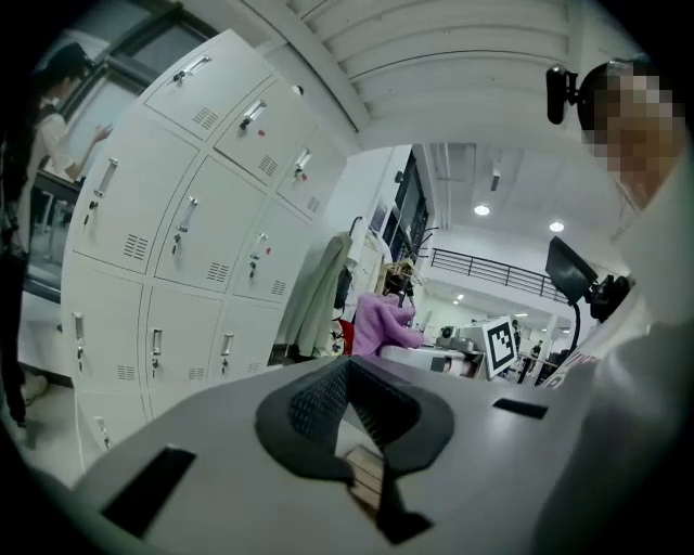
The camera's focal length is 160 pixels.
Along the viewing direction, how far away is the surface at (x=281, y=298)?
Approximately 801 millimetres
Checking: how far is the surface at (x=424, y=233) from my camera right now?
Approximately 5486 millimetres
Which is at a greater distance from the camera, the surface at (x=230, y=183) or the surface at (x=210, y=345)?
The surface at (x=210, y=345)
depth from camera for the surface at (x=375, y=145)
Approximately 1471 millimetres
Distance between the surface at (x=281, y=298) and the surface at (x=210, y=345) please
Approximately 392 millimetres
